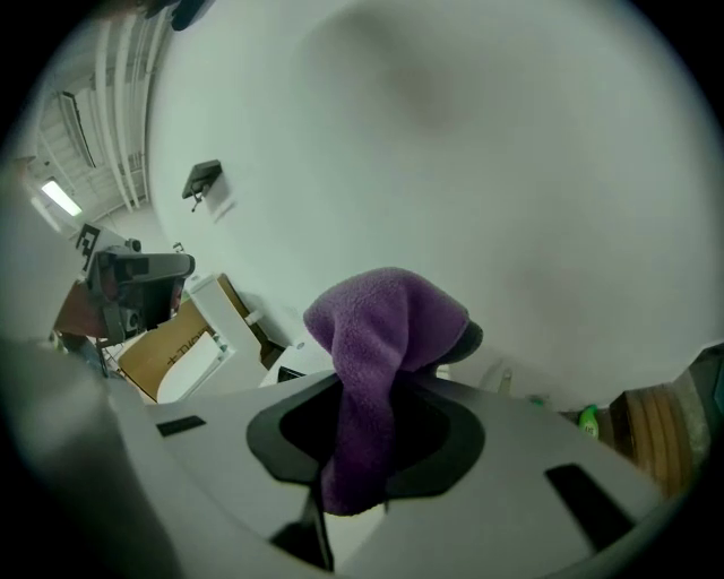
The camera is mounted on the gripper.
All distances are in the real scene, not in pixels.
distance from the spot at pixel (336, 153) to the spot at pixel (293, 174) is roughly 0.12 meters
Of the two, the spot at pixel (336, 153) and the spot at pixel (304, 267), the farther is the spot at pixel (304, 267).
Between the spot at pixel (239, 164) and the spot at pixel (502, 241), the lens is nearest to the spot at pixel (502, 241).
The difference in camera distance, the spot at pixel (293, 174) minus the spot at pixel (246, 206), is -0.12 meters.
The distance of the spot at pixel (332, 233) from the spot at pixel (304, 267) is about 0.16 meters.
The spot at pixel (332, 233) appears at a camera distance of 0.37 meters.
